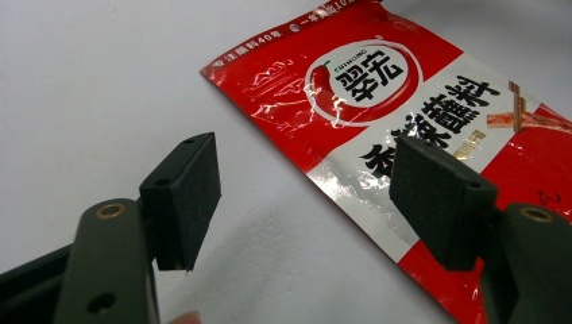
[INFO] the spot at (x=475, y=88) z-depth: 18.3 centimetres
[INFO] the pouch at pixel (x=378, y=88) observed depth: 18.1 centimetres
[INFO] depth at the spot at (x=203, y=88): 18.4 centimetres
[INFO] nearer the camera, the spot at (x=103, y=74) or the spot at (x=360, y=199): the spot at (x=360, y=199)
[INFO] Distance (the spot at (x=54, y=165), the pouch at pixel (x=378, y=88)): 18.6 centimetres
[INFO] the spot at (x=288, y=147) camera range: 15.9 centimetres
